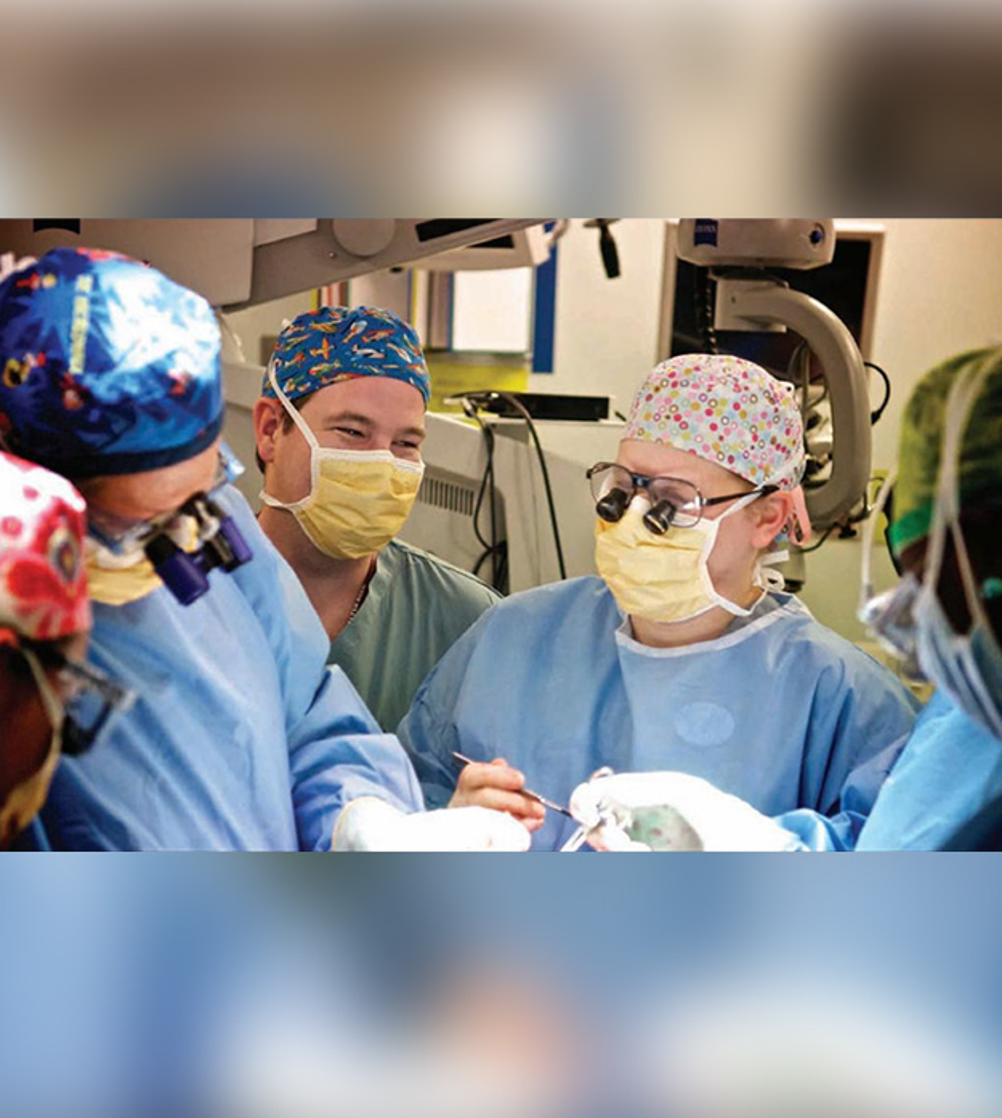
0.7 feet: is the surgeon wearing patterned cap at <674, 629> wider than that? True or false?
true
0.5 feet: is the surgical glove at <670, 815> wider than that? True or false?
false
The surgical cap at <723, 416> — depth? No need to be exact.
8 feet
